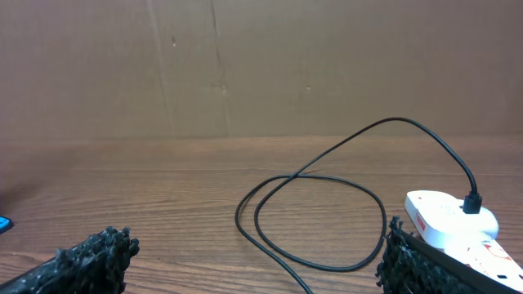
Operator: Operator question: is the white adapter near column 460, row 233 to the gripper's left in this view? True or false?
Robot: false
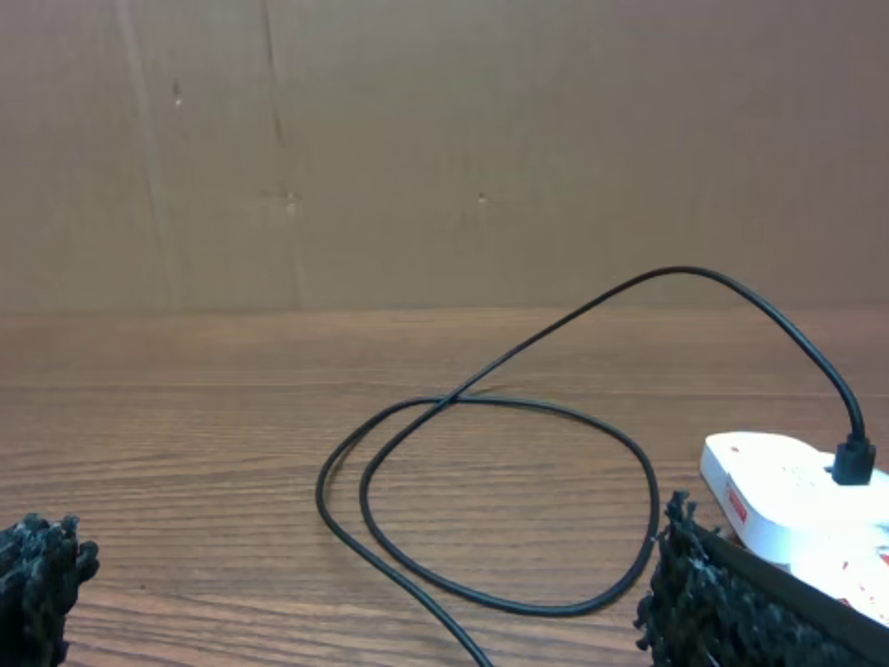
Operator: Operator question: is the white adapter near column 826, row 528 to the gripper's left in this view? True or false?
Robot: false
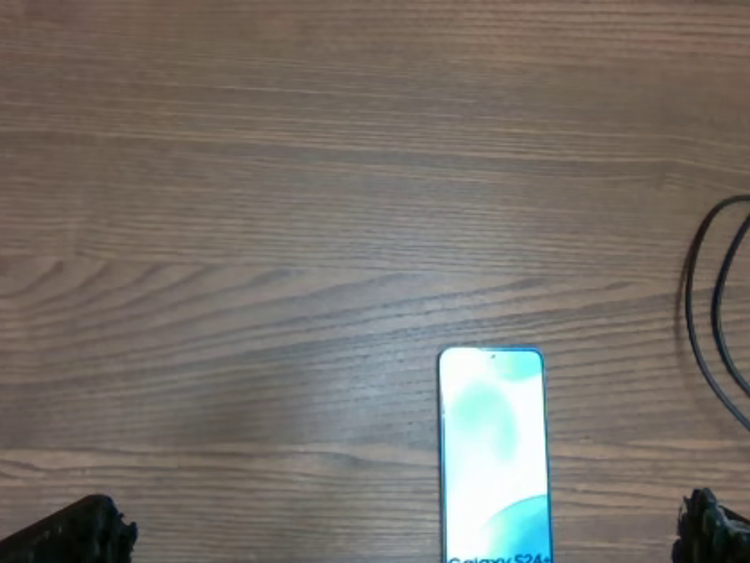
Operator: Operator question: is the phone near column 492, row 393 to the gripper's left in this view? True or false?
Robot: false
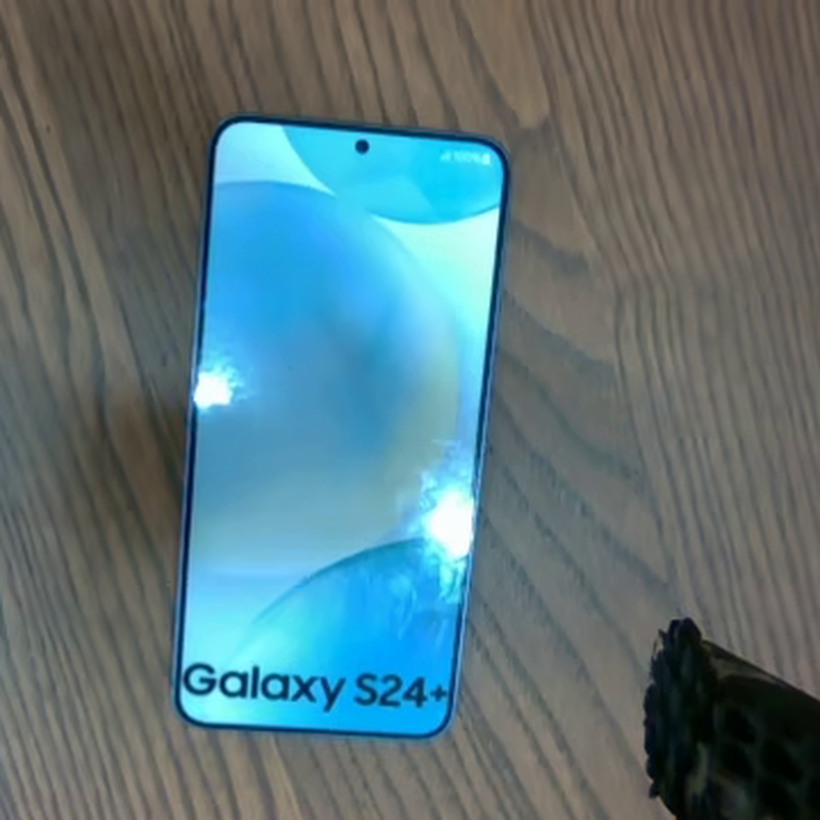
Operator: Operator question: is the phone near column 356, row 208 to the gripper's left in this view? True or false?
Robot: false
